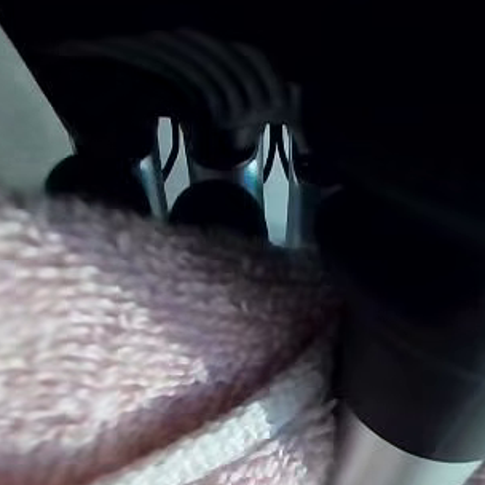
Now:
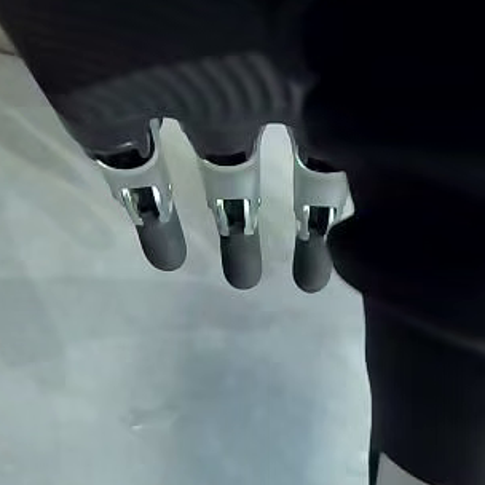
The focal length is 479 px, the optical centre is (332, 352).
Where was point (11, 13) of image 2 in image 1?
on the gripper
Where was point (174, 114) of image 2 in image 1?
on the gripper
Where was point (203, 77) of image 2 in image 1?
on the gripper
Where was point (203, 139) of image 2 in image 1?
on the gripper
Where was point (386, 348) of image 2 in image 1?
on the gripper
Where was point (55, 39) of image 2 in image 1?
on the gripper
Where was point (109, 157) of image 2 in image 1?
on the gripper
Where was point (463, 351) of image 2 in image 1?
on the gripper
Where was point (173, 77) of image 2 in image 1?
on the gripper
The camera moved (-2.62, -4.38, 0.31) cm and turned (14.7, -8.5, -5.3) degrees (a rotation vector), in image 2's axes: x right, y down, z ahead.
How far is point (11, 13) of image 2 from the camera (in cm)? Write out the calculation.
In image 1: it moves with the camera, so can't triangulate
Depth by eye ≈ 6.1 cm
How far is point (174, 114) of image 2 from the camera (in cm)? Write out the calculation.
In image 1: it moves with the camera, so can't triangulate
Depth by eye ≈ 7.7 cm
